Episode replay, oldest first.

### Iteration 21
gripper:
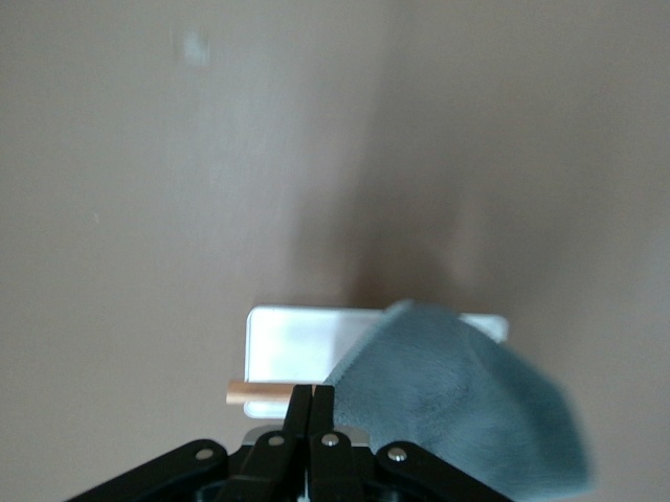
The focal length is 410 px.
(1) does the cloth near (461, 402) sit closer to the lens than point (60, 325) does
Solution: yes
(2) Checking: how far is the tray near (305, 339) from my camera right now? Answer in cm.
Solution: approximately 36.7 centimetres
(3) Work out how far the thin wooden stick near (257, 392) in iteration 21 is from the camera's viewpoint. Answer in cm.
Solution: approximately 26.4 centimetres

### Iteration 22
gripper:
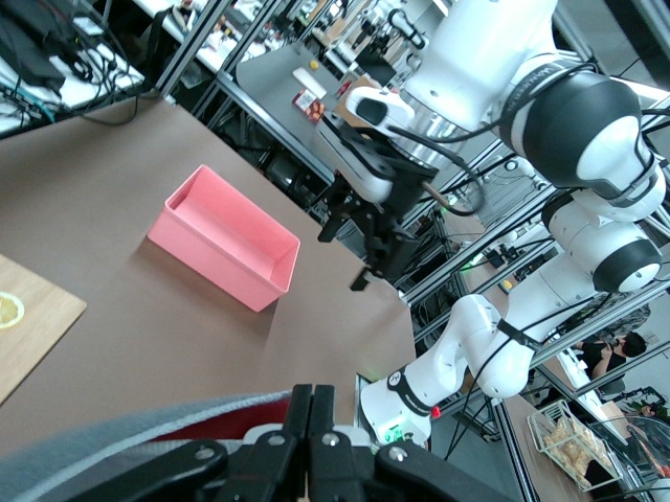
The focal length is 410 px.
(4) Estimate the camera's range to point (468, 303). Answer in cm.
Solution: approximately 94.0 centimetres
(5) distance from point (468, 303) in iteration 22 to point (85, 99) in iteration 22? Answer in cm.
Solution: approximately 110.0 centimetres
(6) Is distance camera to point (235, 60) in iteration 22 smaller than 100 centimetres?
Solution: no
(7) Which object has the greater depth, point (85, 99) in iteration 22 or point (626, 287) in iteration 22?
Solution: point (85, 99) in iteration 22
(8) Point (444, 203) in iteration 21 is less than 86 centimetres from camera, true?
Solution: yes
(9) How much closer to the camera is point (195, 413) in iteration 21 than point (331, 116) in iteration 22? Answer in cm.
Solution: 9.0 centimetres
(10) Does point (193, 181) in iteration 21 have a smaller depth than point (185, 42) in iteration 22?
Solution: yes
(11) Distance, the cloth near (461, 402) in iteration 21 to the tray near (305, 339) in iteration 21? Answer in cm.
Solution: approximately 17.2 centimetres
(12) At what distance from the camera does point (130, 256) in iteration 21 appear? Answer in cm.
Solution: approximately 34.8 centimetres
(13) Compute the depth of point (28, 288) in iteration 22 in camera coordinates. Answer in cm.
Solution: approximately 62.6 centimetres
